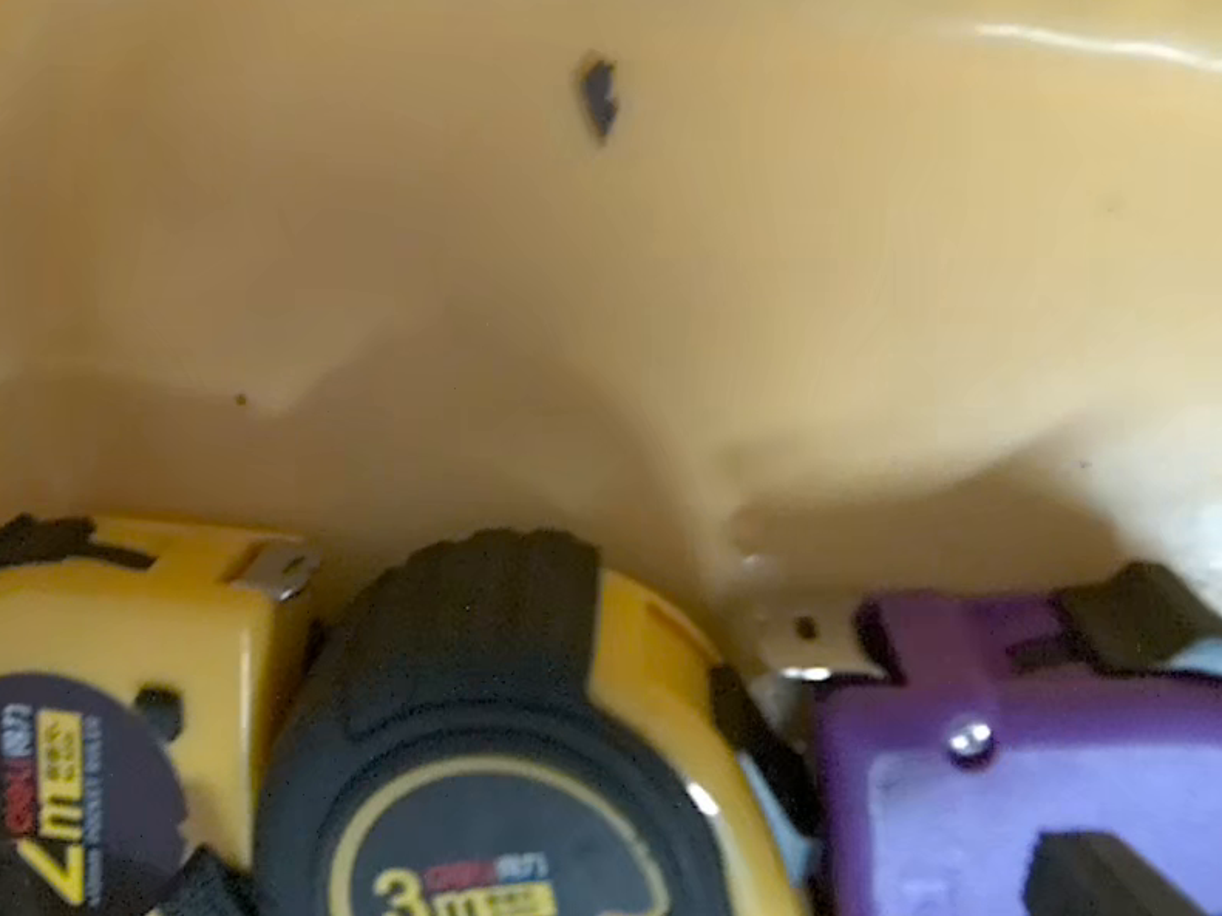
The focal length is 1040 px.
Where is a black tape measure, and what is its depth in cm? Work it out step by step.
Pixel: (539, 913)
Opposite edges: (258, 894), (797, 791)
Apparent size = sqrt((797 - 258)^2 + (894 - 791)^2) = 549 px
True size: about 6.4 cm
Depth = focal length * true size / apparent size = 1040 * 6.4 / 549 = 12.1 cm
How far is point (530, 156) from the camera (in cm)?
13.2
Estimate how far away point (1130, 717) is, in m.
0.107
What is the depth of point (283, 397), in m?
0.143
